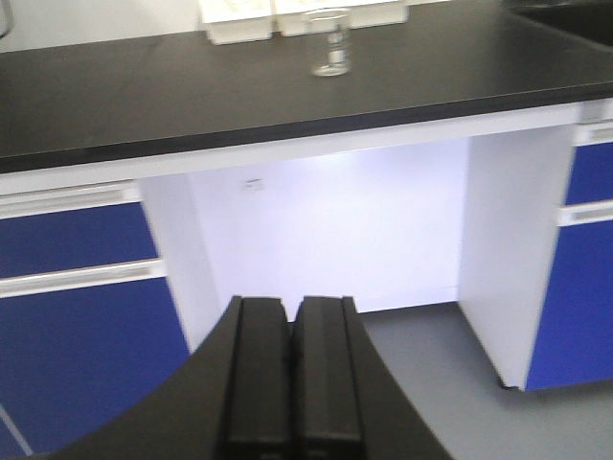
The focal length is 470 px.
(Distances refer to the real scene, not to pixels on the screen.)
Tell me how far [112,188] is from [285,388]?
0.682m

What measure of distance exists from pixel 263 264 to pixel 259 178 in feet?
0.820

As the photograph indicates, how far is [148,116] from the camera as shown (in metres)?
0.722

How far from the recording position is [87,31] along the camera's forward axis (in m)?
1.235

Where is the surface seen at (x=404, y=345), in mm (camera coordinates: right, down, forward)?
(297, 373, 1290)

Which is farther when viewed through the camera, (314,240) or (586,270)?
(314,240)

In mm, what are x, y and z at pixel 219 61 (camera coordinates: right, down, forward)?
(-152, -294, 953)

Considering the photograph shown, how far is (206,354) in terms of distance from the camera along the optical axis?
0.287ft

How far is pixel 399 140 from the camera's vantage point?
2.230 ft

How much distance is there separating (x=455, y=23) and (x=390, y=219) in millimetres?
492

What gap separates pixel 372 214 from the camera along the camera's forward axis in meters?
1.236

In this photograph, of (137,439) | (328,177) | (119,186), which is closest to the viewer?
(137,439)

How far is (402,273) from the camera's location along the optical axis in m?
1.333

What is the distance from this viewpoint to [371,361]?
9.0 cm

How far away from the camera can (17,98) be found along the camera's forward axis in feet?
2.869

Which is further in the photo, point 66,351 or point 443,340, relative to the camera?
point 443,340

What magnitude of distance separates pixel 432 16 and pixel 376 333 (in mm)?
841

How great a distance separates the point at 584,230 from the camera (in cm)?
81.0

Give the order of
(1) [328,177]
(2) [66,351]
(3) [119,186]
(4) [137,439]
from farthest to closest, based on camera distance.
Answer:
(1) [328,177], (2) [66,351], (3) [119,186], (4) [137,439]

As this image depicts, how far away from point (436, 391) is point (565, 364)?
299mm

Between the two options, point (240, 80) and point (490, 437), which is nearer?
point (240, 80)

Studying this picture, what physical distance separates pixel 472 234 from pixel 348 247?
0.316 m

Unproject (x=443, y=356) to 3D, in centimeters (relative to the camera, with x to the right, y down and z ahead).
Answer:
(38.8, 38.6, 124.2)
